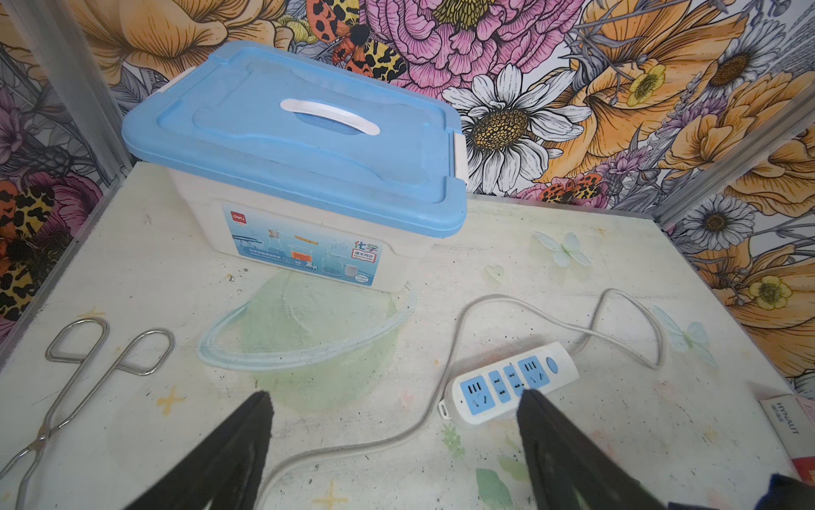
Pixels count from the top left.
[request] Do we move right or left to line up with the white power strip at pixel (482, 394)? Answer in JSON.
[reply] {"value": "right"}
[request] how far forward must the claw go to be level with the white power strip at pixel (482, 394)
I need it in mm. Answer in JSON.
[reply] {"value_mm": 166}
